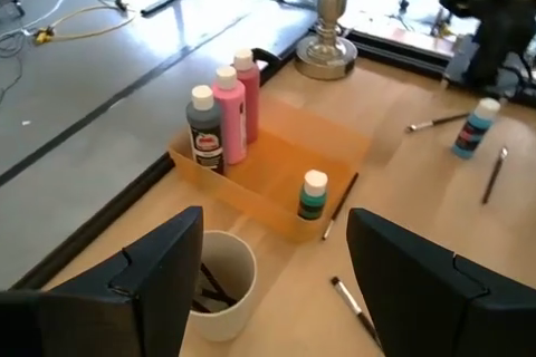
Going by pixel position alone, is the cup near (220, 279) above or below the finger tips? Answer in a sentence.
In the image, the cup near (220, 279) is below the finger tips.
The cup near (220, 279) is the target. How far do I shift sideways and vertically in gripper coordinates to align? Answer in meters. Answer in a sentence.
To center the cup near (220, 279) on the tool axis, the gripper moves 0.034m left and 0.204m down.
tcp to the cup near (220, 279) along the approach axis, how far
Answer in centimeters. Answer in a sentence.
Counting only the direction the gripper points, the cup near (220, 279) is ahead of the jaw tips by 23.3cm.
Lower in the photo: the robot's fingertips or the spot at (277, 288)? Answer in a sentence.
The spot at (277, 288) is lower in the photo.
